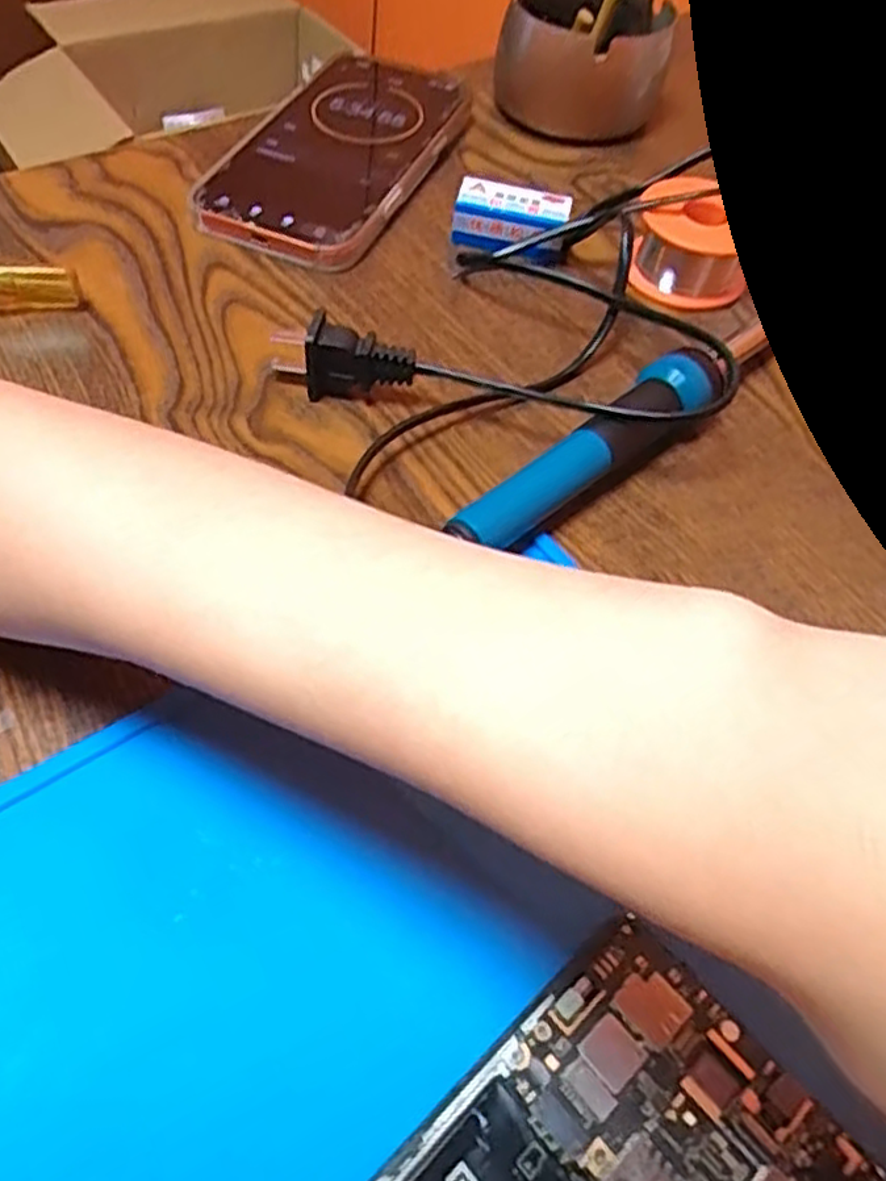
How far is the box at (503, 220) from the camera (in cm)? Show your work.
Endpoints: (455, 198), (568, 221)
Real size ~ 5.1 cm
Size in pixels = sqrt((568 - 455)**2 + (221 - 198)**2) = 115 px
Focal length ~ 850 px
Distance from the camera = focal length * real size / size in pixels = 850 * 5.1 / 115 = 37.7 cm
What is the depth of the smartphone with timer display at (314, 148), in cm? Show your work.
Endpoints: (430, 72), (253, 249)
Real size ~ 11.9 cm
Size in pixels = sqrt((430 - 253)**2 + (249 - 72)**2) = 250 px
Distance from the camera = focal length * real size / size in pixels = 850 * 11.9 / 250 = 40.5 cm
